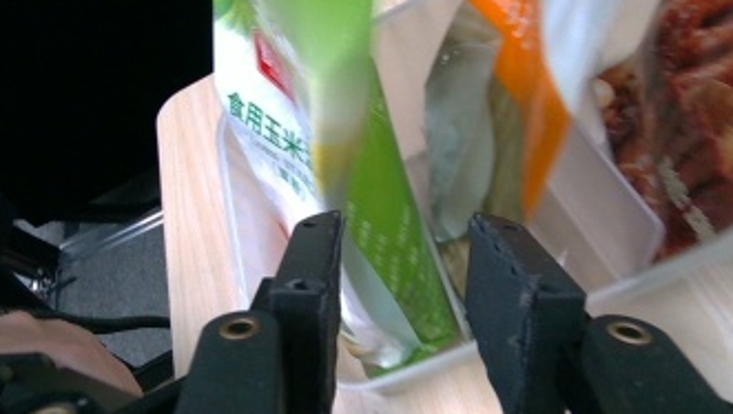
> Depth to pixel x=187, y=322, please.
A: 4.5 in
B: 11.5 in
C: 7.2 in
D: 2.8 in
B
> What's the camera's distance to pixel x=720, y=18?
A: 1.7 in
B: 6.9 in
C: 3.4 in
B
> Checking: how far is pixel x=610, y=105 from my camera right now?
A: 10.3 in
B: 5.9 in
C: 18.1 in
A
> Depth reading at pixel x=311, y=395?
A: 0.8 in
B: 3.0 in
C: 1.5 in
B
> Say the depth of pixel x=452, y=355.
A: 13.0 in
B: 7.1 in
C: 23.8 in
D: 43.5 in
B
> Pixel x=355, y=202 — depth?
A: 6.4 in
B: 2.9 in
A
